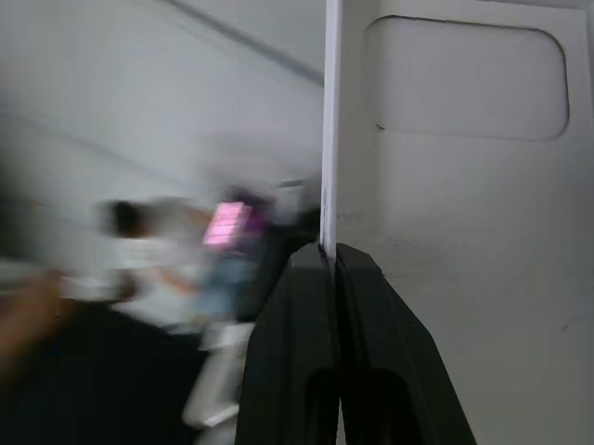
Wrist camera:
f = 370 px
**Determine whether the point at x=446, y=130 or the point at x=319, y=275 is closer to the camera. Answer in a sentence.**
Comparing the point at x=446, y=130 with the point at x=319, y=275, the nearer to the camera is the point at x=319, y=275.

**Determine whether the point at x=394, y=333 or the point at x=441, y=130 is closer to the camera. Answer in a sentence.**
Comparing the point at x=394, y=333 with the point at x=441, y=130, the nearer to the camera is the point at x=394, y=333.

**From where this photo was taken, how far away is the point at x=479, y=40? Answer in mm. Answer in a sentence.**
From where the picture was taken, the point at x=479, y=40 is about 132 mm away.

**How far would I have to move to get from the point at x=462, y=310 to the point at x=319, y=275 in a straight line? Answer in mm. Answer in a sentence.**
Measured in 3D, the distance from the point at x=462, y=310 to the point at x=319, y=275 is 61 mm.

